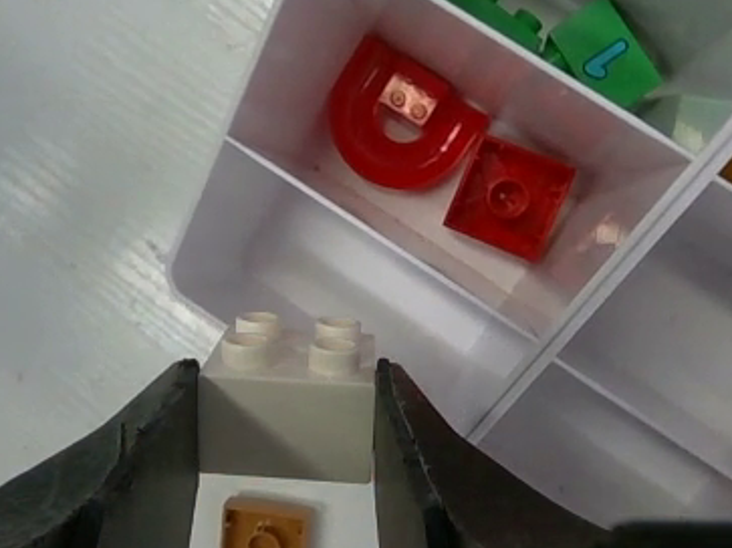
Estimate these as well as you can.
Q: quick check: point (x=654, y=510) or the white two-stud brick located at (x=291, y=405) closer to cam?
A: white two-stud brick located at (x=291, y=405)
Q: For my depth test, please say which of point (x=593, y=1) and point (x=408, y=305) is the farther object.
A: point (x=408, y=305)
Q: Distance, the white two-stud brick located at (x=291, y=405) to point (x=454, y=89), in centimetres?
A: 16
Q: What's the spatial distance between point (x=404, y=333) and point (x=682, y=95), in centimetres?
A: 12
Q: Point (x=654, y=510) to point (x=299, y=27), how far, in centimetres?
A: 21
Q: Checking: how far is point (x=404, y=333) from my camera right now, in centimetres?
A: 28
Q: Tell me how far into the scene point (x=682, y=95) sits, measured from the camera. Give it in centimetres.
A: 22
